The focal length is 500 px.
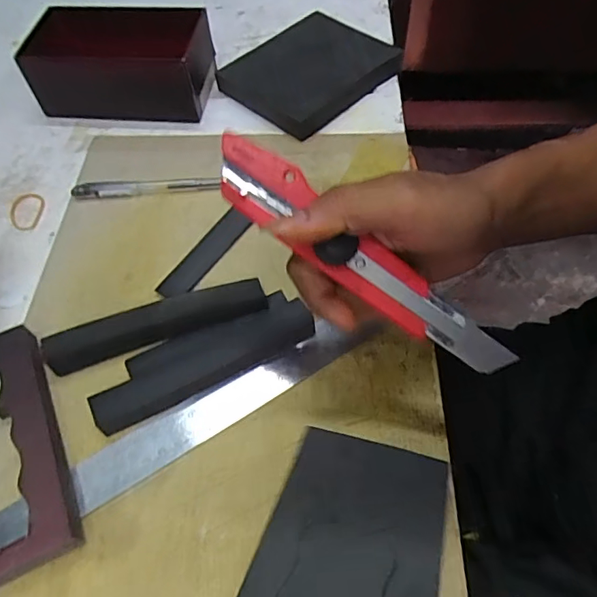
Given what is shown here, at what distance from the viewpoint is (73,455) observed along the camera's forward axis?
1.010 feet

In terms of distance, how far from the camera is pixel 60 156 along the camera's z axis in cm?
47.0

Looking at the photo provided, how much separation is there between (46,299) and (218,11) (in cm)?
43.3

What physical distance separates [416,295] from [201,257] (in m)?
0.19

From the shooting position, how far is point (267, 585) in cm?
22.2

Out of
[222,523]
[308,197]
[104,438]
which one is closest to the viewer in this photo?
[308,197]

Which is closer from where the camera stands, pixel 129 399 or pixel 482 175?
pixel 482 175

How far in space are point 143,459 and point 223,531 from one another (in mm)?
66

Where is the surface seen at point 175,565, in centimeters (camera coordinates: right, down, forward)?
(-6.6, 14.3, 27.3)

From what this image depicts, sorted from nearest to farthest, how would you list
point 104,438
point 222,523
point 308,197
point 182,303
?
point 308,197, point 222,523, point 104,438, point 182,303

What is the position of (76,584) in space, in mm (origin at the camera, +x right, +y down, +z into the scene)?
(-118, 152, 271)

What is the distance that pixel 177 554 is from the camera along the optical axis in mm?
276

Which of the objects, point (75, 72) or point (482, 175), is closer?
point (482, 175)

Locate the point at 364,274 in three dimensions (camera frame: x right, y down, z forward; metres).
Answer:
(0.033, -0.012, 0.254)

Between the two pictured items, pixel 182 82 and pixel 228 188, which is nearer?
pixel 228 188

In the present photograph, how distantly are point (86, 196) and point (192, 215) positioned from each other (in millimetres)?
94

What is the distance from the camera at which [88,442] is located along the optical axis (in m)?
0.31

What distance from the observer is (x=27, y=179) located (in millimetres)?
455

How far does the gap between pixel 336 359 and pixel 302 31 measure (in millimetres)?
368

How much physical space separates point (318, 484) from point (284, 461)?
40mm

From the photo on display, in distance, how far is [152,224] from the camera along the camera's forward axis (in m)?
0.41

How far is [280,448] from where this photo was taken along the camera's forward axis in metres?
0.30

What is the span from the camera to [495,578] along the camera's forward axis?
0.35 metres
